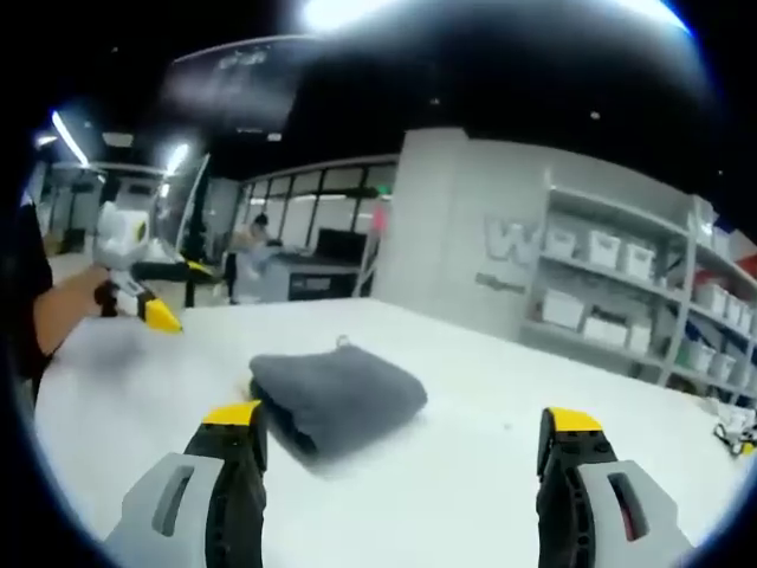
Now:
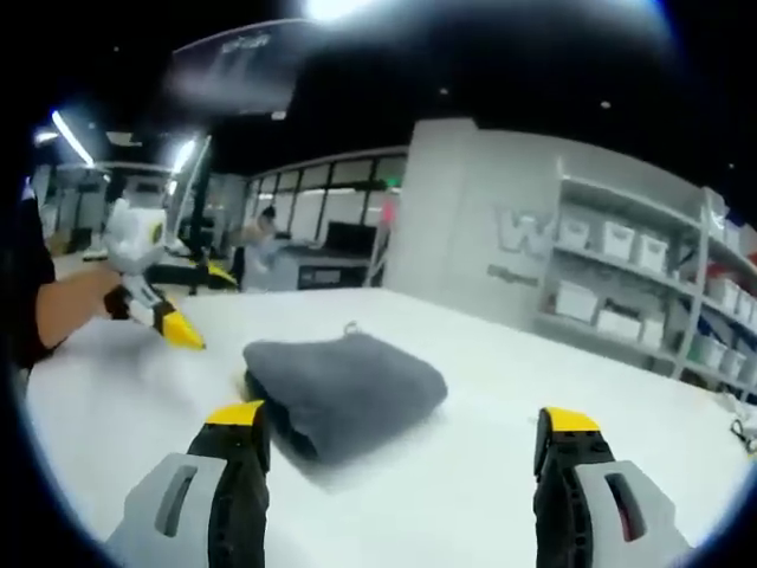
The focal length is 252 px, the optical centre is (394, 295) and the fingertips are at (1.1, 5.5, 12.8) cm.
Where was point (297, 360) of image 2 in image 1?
[297, 371]
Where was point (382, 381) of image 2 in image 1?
[371, 389]
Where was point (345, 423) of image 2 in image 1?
[339, 426]
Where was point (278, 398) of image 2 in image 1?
[283, 404]
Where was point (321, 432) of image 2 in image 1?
[320, 433]
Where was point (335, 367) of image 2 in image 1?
[330, 377]
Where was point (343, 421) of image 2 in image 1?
[338, 425]
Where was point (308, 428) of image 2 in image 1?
[310, 429]
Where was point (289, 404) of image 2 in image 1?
[293, 409]
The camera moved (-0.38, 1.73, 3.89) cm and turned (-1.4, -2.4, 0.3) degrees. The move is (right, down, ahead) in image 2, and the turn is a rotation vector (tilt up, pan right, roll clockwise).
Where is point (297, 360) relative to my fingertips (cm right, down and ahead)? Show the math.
In image 1: (297, 371)
Lens distortion: too large to triangulate
Estimated depth ≈ 24.2 cm
Right of the camera ≈ -10.1 cm
Down from the camera ≈ 6.7 cm
Offset = (right, down, depth) - fingertips = (-10.1, 6.7, 24.2) - (1.1, 5.5, 12.8) = (-11.2, 1.2, 11.4) cm
Between the fingers? no
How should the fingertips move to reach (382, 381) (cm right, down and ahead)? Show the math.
In image 1: (371, 389)
Lens distortion: small
With the camera's turn undone = (371, 389) rotated by (1.4, 2.4, -0.3) degrees = (382, 382)
Shift in y = 382 - 381 = 1 px, too small to triangulate
Estimated depth ≈ 24.0 cm
Right of the camera ≈ -1.1 cm
Down from the camera ≈ 8.6 cm
Offset = (right, down, depth) - fingertips = (-1.1, 8.6, 24.0) - (1.1, 5.5, 12.8) = (-2.2, 3.1, 11.2) cm
Between the fingers? no
